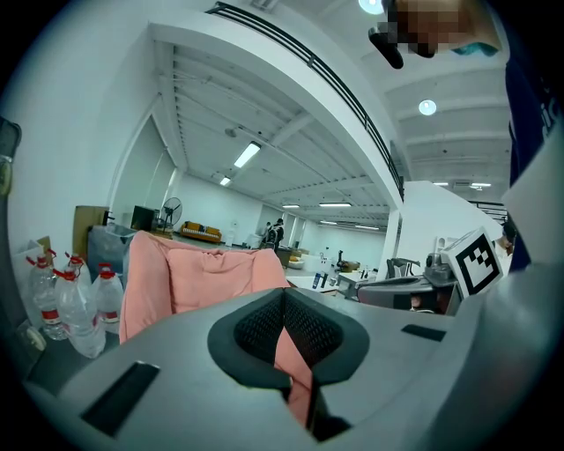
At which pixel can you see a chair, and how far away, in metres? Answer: x=202, y=278, 0.43 m
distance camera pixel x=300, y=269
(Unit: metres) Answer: 5.08
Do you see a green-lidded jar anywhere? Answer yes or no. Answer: No.
